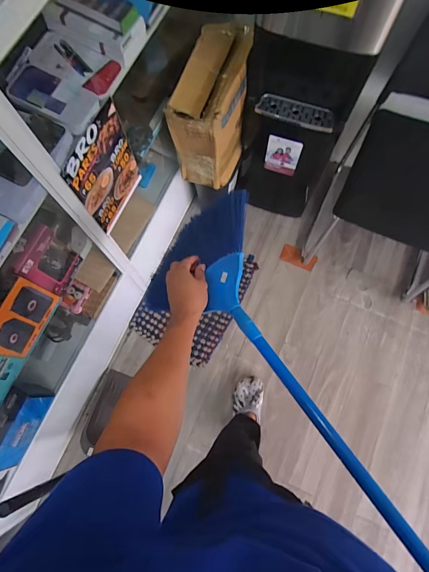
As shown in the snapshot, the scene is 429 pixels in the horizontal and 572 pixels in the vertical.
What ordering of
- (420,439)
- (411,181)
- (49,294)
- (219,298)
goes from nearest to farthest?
(219,298)
(49,294)
(420,439)
(411,181)

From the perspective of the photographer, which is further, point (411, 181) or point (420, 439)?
point (411, 181)

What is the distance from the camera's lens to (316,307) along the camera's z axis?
4.548 feet

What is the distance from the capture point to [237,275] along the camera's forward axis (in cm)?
64.1

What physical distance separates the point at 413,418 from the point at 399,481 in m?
0.236

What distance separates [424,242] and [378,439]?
2.743 feet

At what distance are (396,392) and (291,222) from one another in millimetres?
822

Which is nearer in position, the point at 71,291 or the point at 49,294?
the point at 49,294

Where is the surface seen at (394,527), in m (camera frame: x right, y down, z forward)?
(0.227, 0.304, 0.415)

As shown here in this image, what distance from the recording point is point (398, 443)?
1256mm

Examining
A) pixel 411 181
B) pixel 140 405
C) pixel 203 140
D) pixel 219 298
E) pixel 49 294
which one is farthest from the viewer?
pixel 411 181

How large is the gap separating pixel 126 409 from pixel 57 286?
20.20 inches

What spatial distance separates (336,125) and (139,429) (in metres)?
0.977

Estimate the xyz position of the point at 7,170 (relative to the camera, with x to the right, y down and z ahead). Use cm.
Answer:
(-37.6, -21.0, 59.6)

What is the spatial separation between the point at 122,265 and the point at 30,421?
527 mm

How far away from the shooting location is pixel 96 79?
2.200 ft

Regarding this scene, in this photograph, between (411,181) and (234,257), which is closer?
(234,257)

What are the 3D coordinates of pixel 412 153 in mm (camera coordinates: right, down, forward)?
(801, -538, 1334)

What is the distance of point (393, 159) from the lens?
1.383m

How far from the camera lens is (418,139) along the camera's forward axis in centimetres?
129.9

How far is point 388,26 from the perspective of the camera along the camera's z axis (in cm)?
66.3

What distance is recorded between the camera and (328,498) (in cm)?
117.1

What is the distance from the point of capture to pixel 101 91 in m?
0.674
